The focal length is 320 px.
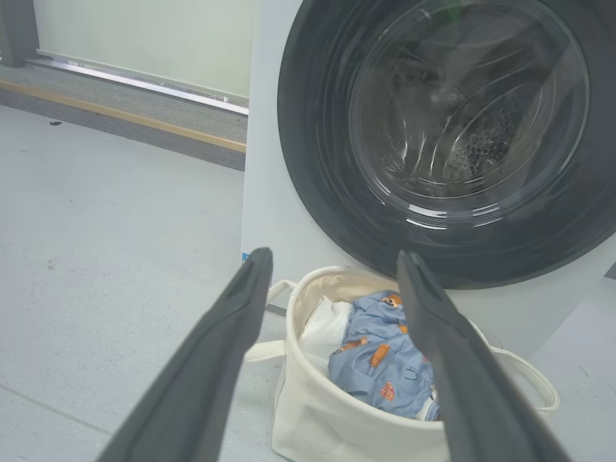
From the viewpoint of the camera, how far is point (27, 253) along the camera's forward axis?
0.70 m

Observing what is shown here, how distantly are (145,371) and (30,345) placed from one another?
0.633 ft

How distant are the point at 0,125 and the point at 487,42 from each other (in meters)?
1.55

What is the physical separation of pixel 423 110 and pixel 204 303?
54.2cm

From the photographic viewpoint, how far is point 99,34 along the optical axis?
1368mm

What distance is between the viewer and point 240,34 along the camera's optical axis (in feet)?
3.90

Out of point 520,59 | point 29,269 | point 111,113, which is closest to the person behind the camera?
point 520,59

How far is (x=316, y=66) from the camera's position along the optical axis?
1.263 ft

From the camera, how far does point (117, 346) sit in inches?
22.24

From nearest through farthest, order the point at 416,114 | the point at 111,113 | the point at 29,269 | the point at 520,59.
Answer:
1. the point at 520,59
2. the point at 416,114
3. the point at 29,269
4. the point at 111,113

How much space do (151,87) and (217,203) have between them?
0.77 meters

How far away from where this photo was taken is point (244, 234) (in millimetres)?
576

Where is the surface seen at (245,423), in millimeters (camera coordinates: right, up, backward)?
(-92, -288, -486)

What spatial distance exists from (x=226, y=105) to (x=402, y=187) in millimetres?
1083

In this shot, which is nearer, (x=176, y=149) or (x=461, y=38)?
(x=461, y=38)

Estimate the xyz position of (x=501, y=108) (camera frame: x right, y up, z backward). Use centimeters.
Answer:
(25.3, 16.1, -38.1)

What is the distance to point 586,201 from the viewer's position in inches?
13.55

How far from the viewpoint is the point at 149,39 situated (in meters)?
1.31

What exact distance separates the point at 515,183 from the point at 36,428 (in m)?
0.74

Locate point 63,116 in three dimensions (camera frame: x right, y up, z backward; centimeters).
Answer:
(-93.9, 44.3, -127.6)

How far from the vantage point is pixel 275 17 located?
0.38 metres

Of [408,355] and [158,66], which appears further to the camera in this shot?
[158,66]

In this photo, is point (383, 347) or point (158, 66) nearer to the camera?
point (383, 347)
